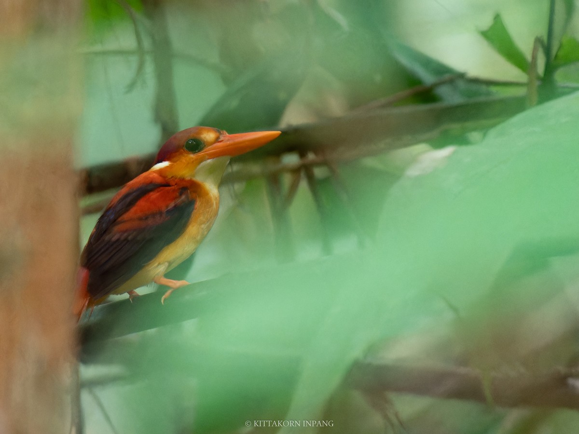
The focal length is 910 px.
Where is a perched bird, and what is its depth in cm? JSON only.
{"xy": [159, 215], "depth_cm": 38.8}
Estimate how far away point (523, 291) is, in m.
0.371
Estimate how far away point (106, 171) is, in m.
0.429
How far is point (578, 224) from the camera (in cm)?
33.9
